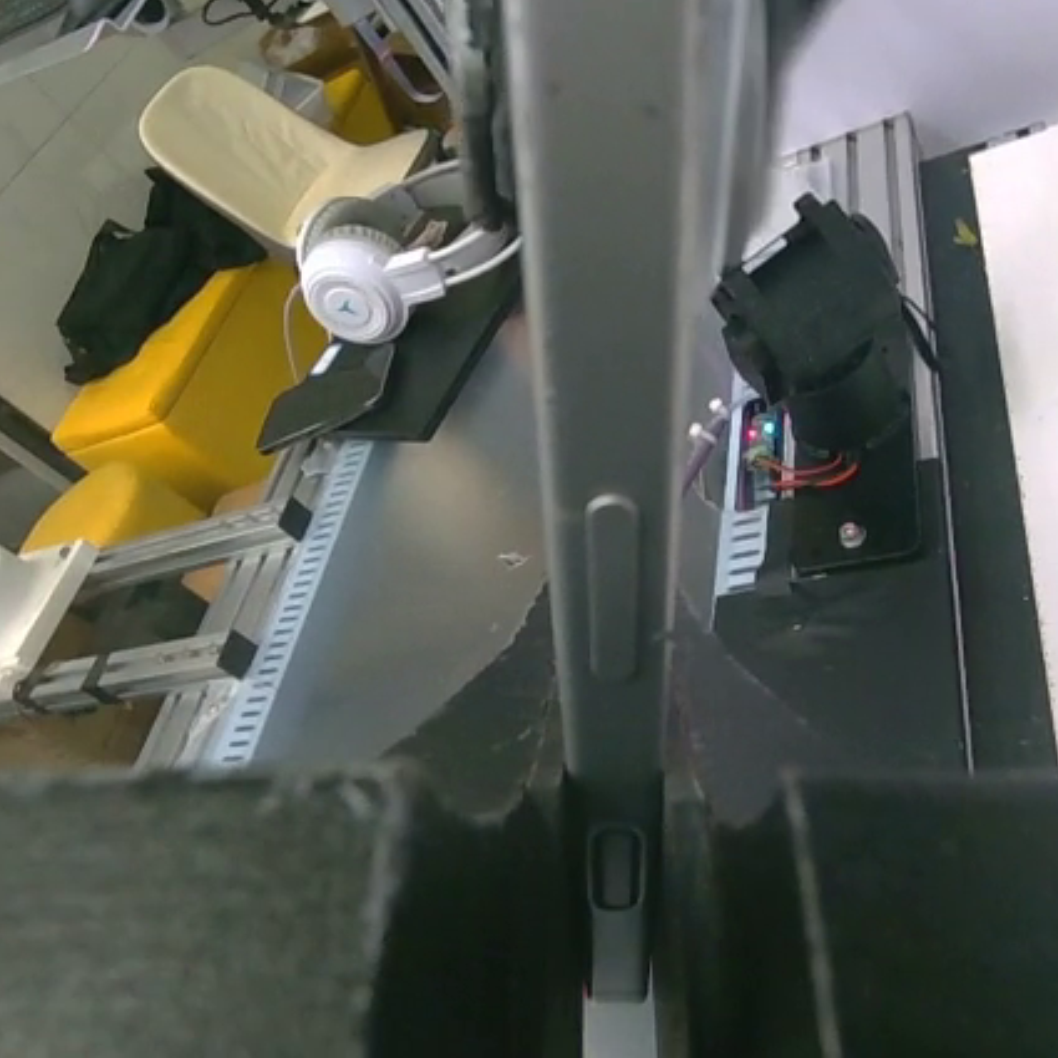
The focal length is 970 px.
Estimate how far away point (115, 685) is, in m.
0.747
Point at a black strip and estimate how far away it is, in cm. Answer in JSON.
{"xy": [1006, 678], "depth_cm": 43.4}
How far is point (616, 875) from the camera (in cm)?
8.8
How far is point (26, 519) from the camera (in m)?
2.345
